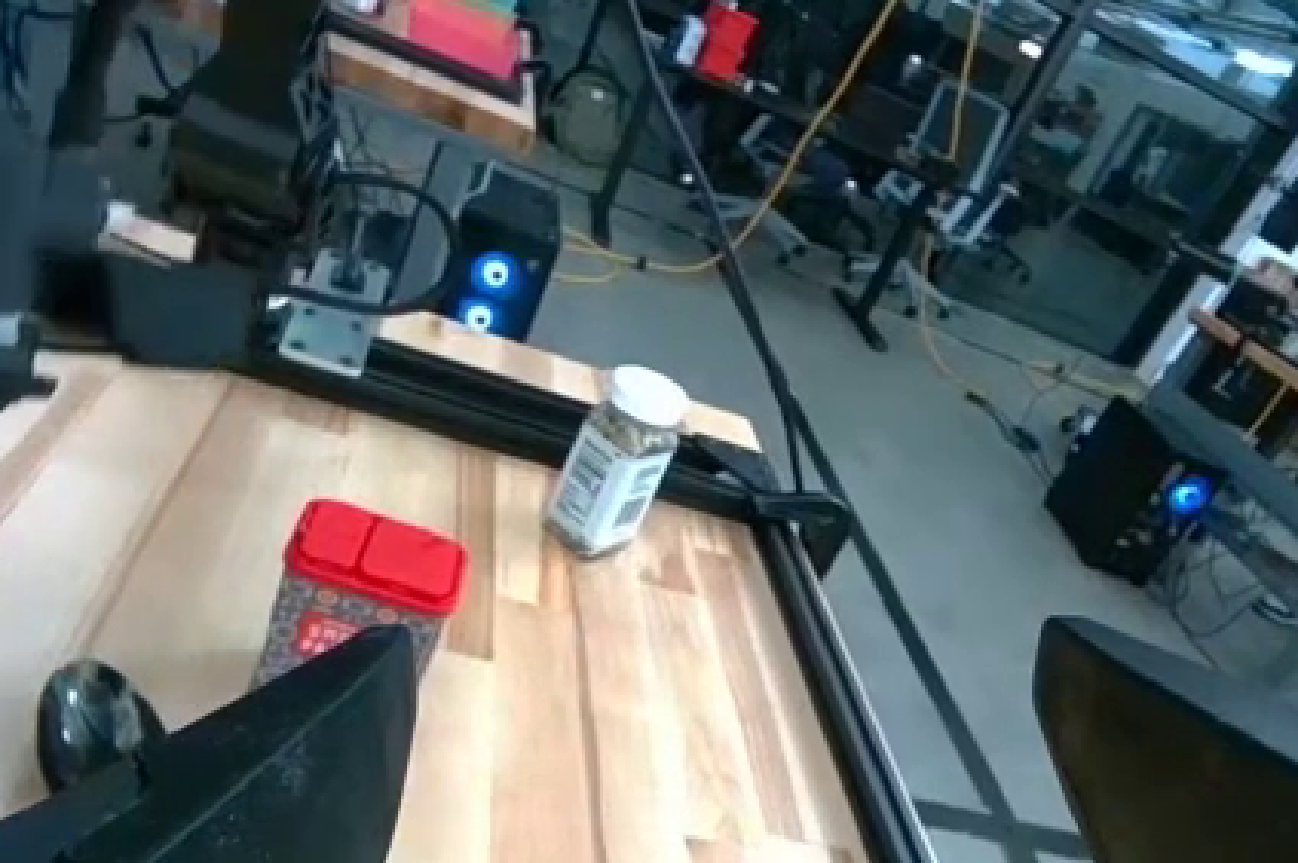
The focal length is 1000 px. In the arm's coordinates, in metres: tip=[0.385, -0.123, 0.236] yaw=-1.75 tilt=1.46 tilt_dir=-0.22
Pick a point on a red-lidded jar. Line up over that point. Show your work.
Red-lidded jar: at (371, 573)
Spot straight below the gripper: below the picture
Gap right in the picture ~ -0.063 m
Gap up in the picture ~ 0.226 m
Picture right, in the arm's axes = (cos(yaw), sin(yaw)) = (cos(-1.75), sin(-1.75)) = (-0.178, -0.984)
Picture up, in the arm's axes = (-sin(yaw), cos(yaw)) = (0.984, -0.178)
Move = gap right * picture right + gap up * picture up = -0.063 * (-0.178, -0.984) + 0.226 * (0.984, -0.178) = (0.234, 0.022) m
Target = tip + move = (0.385, -0.123) + (0.234, 0.022) = (0.619, -0.101) m
Length of the move = sqrt(0.234**2 + 0.022**2) = 0.235 m
Already lined up (within 0.02 m)? 0.235 >= 0.02, so no
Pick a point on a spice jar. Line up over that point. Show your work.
Spice jar: at (622, 448)
Spot straight below the gripper: below the picture
Gap right in the picture ~ 0.029 m
Gap up in the picture ~ 0.417 m
Picture right, in the arm's axes = (cos(yaw), sin(yaw)) = (cos(-1.75), sin(-1.75)) = (-0.178, -0.984)
Picture up, in the arm's axes = (-sin(yaw), cos(yaw)) = (0.984, -0.178)
Move = gap right * picture right + gap up * picture up = 0.029 * (-0.178, -0.984) + 0.417 * (0.984, -0.178) = (0.405, -0.103) m
Target = tip + move = (0.385, -0.123) + (0.405, -0.103) = (0.790, -0.226) m
Length of the move = sqrt(0.405**2 + (-0.103)**2) = 0.418 m
Already lined up (within 0.02 m)? 0.418 >= 0.02, so no
